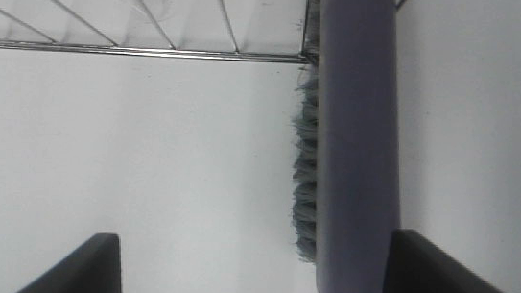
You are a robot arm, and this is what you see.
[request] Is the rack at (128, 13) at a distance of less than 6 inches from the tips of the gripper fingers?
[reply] No.
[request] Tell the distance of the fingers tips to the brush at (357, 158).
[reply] 92 millimeters away.
